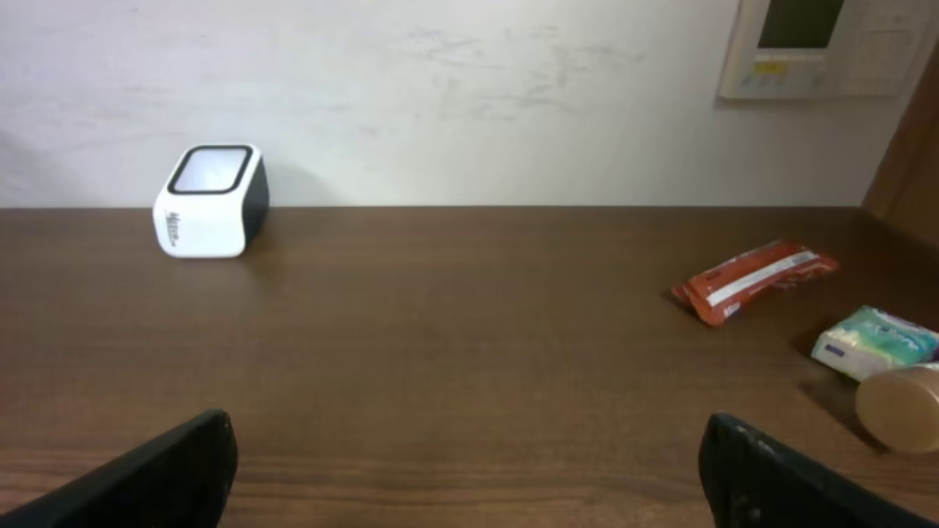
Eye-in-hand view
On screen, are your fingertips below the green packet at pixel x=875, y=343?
Yes.
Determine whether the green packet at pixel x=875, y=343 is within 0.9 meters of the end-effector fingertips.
Yes.
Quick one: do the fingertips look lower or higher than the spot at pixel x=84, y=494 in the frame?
Higher.
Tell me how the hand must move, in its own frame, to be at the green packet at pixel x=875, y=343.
0.293 meters right, 0.123 meters down and 0.214 meters forward.
